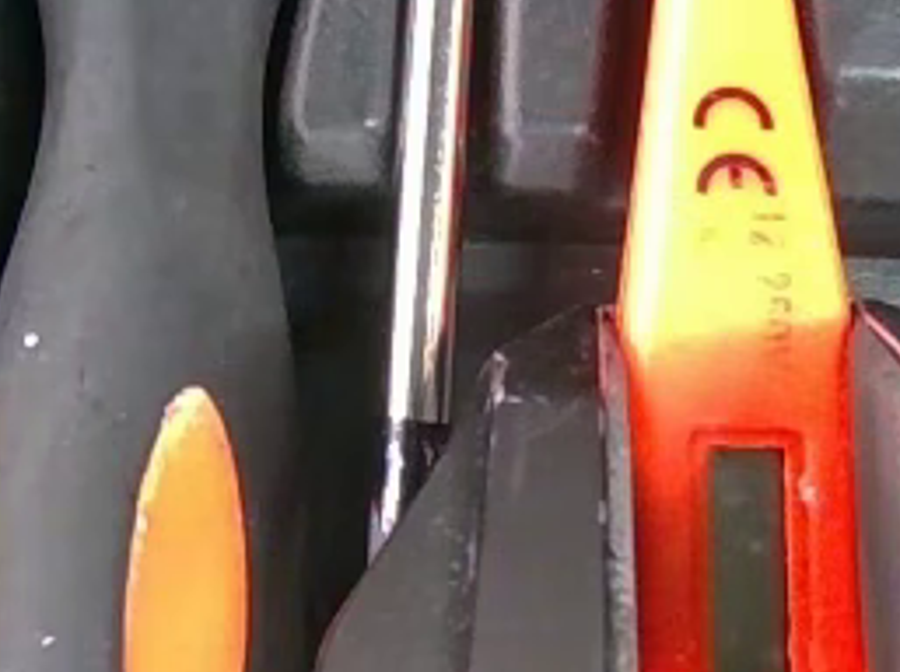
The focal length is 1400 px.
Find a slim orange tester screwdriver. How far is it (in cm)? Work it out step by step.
Location: (737, 348)
Edge pixels: (614, 329), (852, 323)
Span in the image = sqrt((852 - 614)**2 + (329 - 323)**2) = 238 px
Actual span ~ 1.6 cm
Distance from the camera = focal length * actual span / span in the image = 1400 * 1.6 / 238 = 9.4 cm
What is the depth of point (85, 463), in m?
0.091
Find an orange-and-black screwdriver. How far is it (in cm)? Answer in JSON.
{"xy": [127, 491], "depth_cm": 9.1}
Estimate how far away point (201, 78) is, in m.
0.100
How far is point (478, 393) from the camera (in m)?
0.088
